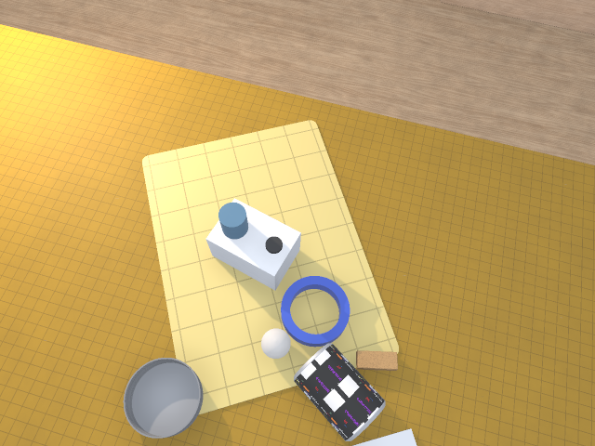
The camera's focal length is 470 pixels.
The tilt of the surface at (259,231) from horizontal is 0°.
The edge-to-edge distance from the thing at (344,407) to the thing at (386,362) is 0.013 meters.
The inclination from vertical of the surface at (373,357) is 90°.
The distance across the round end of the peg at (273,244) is 0.025 meters.
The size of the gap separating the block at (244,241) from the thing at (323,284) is 0.018 meters.
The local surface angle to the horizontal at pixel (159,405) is 0°.
